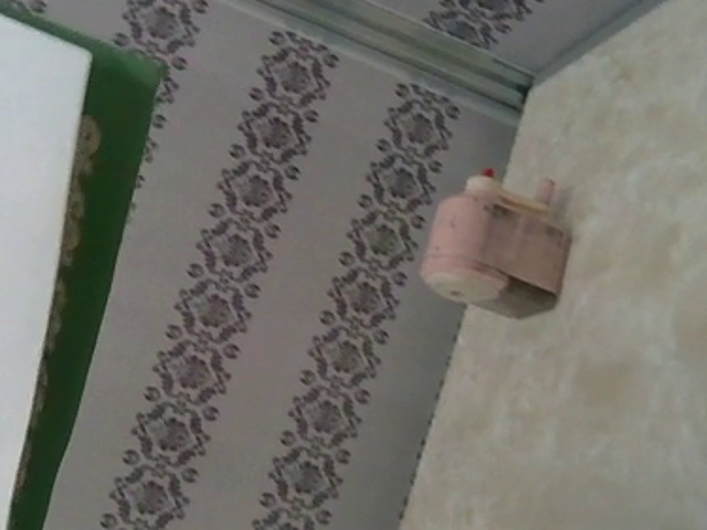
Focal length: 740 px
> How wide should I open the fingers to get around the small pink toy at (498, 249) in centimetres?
approximately 9.4 centimetres
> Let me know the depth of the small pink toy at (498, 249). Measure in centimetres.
approximately 49.5 centimetres
